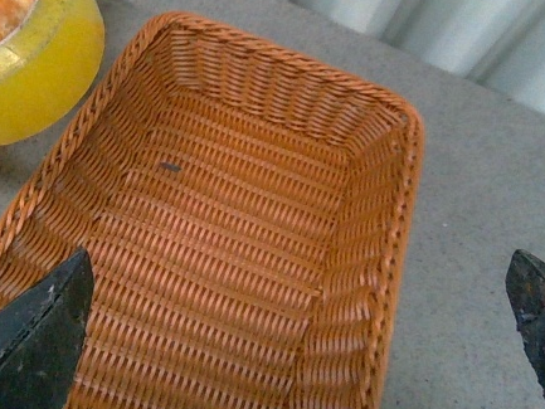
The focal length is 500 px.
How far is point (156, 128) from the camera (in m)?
0.42
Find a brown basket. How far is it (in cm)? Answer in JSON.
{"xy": [233, 179], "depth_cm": 40.4}
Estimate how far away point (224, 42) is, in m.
0.42
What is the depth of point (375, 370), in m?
0.29
